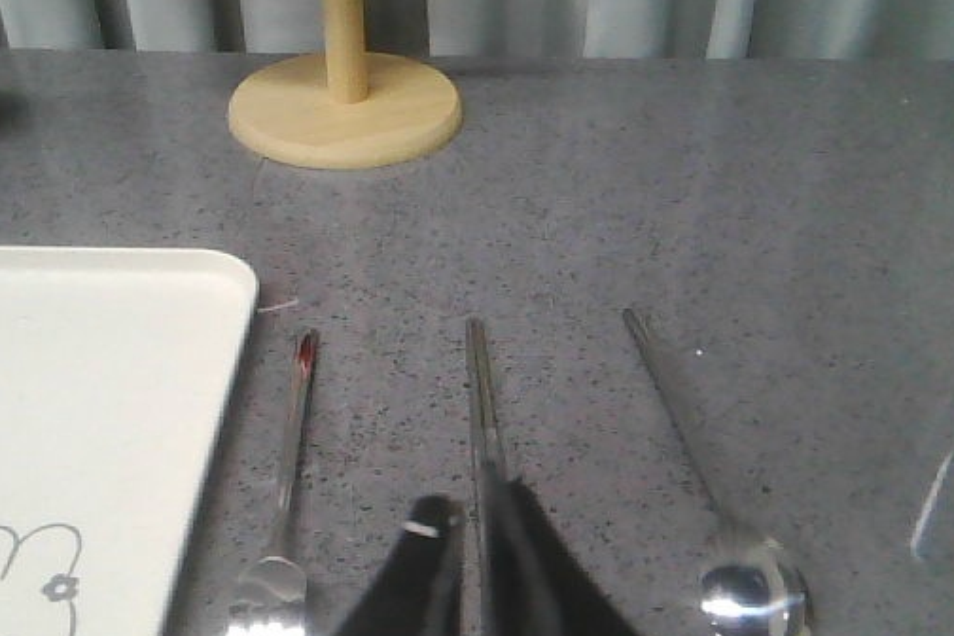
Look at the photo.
Fingertips: closer than 15 cm to the tray seen at (46, 385)?
[1] No [2] Yes
Answer:
[1] No
